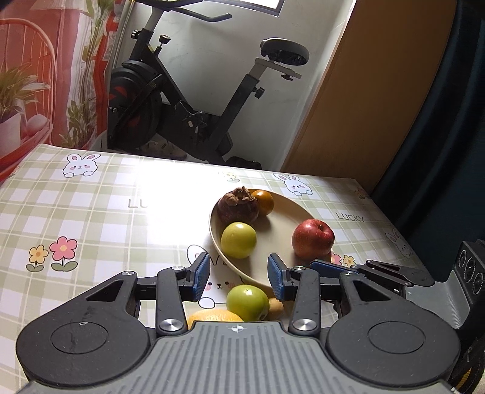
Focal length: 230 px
**Question:** Along the image's horizontal, which way should someone push the red apple to move it toward the yellow-green fruit at pixel column 238, row 240, left or right?
**Answer:** left

**Question:** To touch the yellow-green fruit at pixel column 238, row 240 and then the red apple, should the gripper travel to the left or right?
**Answer:** right

